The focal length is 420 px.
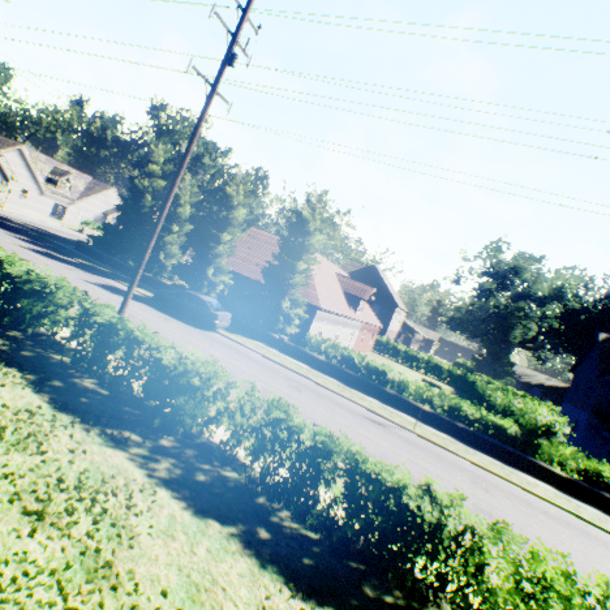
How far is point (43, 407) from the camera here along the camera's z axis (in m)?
8.58

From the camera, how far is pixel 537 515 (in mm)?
15758

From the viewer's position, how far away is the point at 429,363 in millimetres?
53768

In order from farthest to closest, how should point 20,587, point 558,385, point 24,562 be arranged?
1. point 558,385
2. point 24,562
3. point 20,587

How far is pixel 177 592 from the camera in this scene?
5723 millimetres

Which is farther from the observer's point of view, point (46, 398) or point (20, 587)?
point (46, 398)

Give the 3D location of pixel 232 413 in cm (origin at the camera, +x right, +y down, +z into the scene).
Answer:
(-155, 226, 892)

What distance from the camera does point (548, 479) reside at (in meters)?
21.2

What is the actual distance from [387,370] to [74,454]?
63.3ft

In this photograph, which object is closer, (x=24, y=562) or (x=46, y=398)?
(x=24, y=562)

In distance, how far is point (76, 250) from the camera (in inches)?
1294

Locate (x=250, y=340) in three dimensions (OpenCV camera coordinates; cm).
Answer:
(-337, 211, 2556)

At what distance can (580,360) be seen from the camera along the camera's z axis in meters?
45.9

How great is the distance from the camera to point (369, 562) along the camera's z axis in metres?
7.58

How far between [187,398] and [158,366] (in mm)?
1063

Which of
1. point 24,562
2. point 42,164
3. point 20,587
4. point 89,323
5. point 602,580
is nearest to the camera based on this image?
point 20,587

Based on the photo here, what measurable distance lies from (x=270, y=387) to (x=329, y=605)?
10.9 metres

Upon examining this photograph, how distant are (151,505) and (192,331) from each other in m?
15.0

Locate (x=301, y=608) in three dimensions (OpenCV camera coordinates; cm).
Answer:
(-7, 433, 637)

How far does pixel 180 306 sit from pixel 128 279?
7830 mm

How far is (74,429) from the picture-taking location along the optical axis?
830cm

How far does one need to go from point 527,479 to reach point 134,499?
746 inches

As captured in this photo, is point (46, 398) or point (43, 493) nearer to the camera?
point (43, 493)
